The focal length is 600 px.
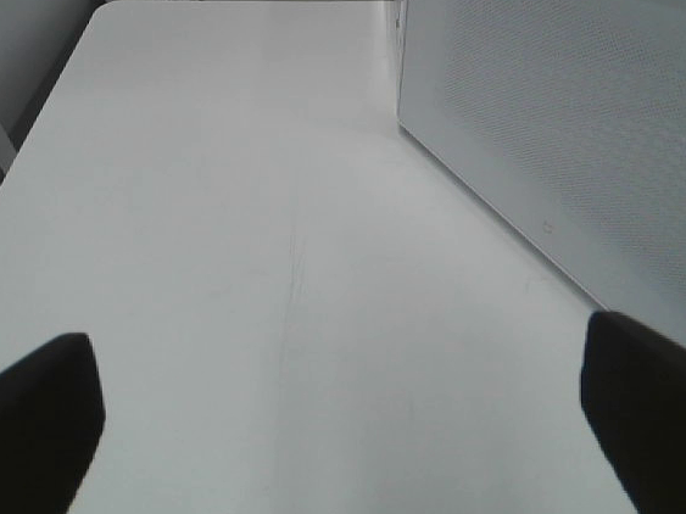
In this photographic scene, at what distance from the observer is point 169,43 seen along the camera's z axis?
642 millimetres

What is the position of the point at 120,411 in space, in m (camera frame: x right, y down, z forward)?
(-0.137, 0.094, 0.381)

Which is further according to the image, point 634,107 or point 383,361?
point 383,361

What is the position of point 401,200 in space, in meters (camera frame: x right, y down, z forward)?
(0.048, -0.046, 0.488)

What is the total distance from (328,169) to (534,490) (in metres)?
0.29

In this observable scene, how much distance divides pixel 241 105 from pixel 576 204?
0.33 metres

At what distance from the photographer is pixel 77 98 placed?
585mm

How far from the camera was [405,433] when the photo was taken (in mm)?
368

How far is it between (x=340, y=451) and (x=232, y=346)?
0.332ft

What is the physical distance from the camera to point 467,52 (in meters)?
0.42

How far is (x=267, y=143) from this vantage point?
1.761ft

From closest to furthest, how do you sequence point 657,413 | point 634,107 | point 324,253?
point 657,413
point 634,107
point 324,253

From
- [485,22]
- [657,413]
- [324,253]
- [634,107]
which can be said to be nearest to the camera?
[657,413]

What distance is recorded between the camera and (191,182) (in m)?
0.51

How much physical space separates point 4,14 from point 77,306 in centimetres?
35.5

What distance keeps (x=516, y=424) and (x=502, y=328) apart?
0.07 meters

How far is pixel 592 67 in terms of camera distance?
1.086ft

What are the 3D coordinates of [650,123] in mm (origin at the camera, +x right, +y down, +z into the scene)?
(162, -70, 315)

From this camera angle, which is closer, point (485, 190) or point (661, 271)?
point (661, 271)

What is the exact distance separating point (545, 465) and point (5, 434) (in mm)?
324

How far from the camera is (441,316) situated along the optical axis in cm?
41.9

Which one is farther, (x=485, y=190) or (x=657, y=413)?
(x=485, y=190)

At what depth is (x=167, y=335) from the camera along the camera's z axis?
414mm
